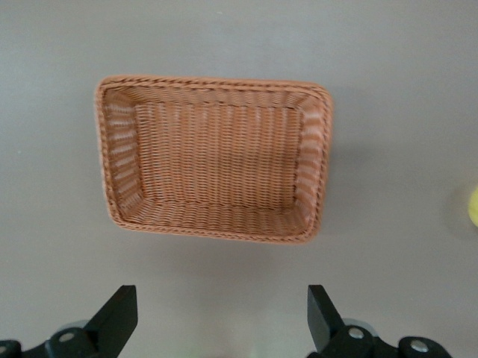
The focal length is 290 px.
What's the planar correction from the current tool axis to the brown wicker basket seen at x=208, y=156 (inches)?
1.8 to the left, then 3.0 up
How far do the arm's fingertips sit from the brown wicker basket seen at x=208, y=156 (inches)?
13.6
